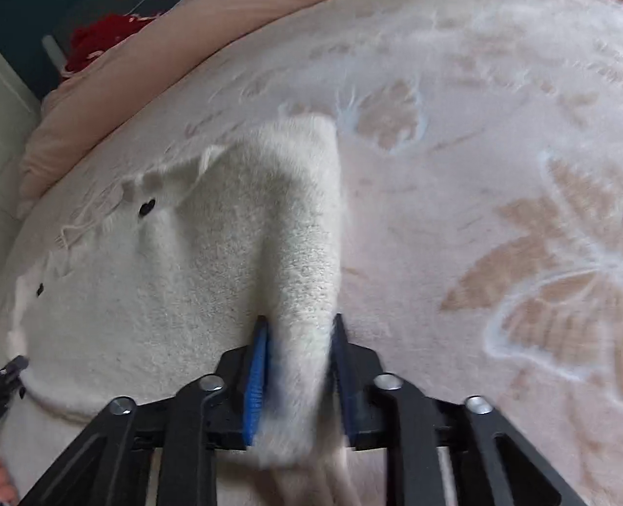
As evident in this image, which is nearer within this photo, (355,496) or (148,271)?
(355,496)

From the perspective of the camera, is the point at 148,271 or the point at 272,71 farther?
the point at 272,71

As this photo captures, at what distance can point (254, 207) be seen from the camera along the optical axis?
0.514 feet

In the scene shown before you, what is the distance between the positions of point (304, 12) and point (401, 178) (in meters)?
0.62

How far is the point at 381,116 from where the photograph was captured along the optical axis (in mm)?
200

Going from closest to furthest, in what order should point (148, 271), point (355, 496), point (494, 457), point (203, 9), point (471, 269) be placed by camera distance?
point (494, 457) → point (355, 496) → point (471, 269) → point (148, 271) → point (203, 9)

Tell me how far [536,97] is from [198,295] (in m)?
0.27

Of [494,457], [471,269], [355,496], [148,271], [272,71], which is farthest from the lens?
[272,71]

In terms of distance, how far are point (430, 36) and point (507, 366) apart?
34.2cm

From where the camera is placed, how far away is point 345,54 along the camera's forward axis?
0.954ft

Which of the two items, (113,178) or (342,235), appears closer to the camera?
(342,235)

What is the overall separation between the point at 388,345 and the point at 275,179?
0.10 metres

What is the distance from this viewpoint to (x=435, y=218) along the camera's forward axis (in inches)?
5.54

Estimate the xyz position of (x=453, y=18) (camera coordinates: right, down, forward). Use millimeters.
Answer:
(193, -315, 279)

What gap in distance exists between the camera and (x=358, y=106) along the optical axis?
0.712ft

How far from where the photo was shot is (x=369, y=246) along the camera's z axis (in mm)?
146

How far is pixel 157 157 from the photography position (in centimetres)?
32.0

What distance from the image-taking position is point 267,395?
0.333 feet

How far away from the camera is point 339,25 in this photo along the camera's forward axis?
14.79 inches

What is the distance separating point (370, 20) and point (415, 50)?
0.593ft

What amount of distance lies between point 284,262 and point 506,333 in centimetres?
9.8

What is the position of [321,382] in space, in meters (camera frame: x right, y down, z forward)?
(0.004, 0.046, 0.100)

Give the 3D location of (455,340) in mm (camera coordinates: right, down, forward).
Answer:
(58, 35, 107)
